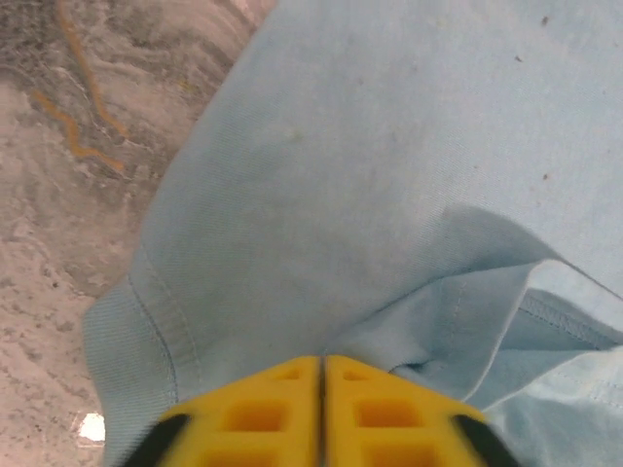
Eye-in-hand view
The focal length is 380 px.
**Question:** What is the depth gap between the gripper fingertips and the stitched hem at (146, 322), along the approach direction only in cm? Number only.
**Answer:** 1.4

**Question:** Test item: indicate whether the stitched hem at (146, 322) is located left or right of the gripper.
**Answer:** left

